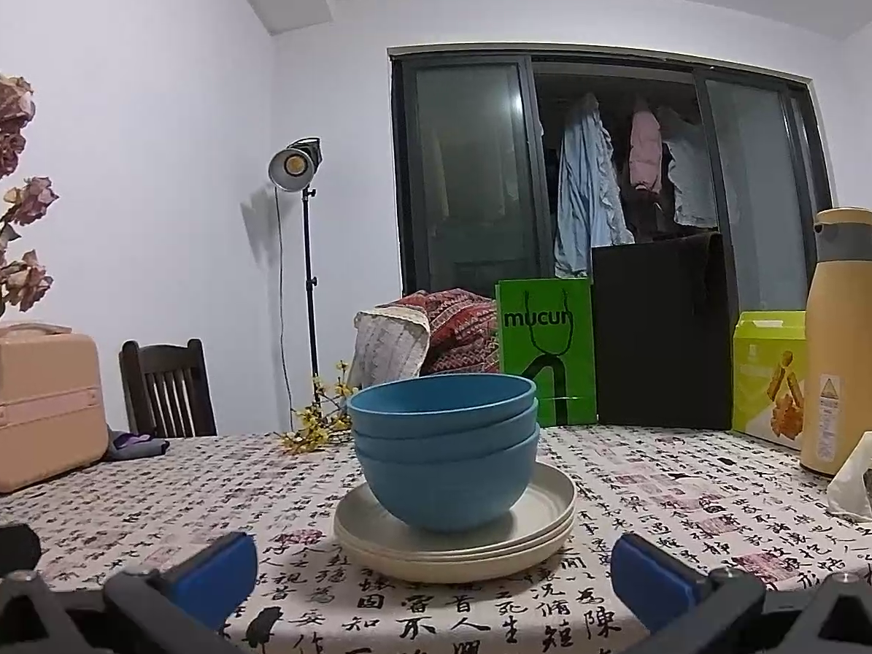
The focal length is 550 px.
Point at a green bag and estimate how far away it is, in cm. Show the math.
Location: (544, 349)
Endpoints: (499, 355), (593, 349)
Span in pixels = sqrt((593 - 499)^2 + (355 - 349)^2) = 94 px
True span: about 18.2 cm
Depth = focal length * true span / span in pixels = 550 * 18.2 / 94 = 106.5 cm
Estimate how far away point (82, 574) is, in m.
0.400
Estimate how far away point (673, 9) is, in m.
2.180
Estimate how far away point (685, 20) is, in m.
2.188
